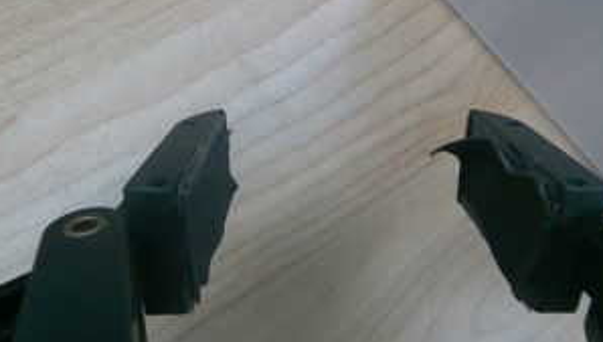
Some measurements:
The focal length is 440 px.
The camera depth at the surface at (x=298, y=239) is 13 cm.
The depth of the surface at (x=342, y=286) is 13 cm.
From the lens, the surface at (x=332, y=37) is about 15 cm away.
Of the pair the surface at (x=512, y=59) and the surface at (x=294, y=332), the one farther out is the surface at (x=512, y=59).
